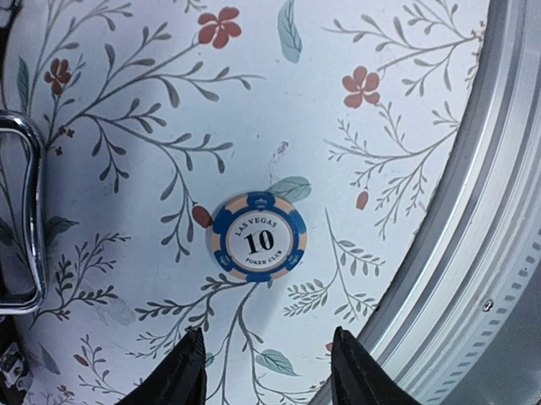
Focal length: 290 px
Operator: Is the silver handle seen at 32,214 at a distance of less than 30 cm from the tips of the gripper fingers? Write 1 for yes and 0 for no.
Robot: 1
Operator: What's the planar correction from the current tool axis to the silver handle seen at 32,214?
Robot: left 10.8 cm; up 3.7 cm
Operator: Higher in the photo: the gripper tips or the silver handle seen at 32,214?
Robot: the silver handle seen at 32,214
